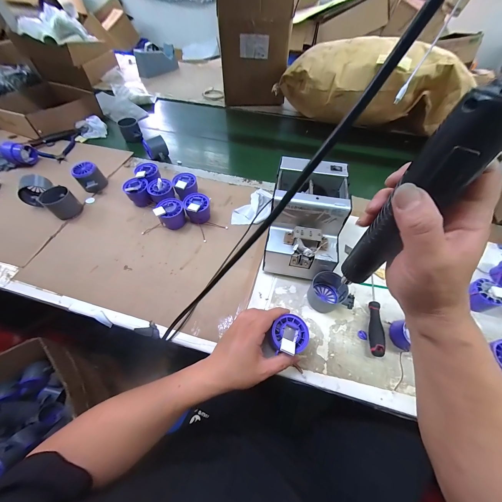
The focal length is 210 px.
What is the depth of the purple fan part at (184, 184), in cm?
52.6
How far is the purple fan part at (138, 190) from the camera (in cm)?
51.4
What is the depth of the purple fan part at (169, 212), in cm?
47.9
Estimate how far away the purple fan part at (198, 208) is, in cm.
48.6
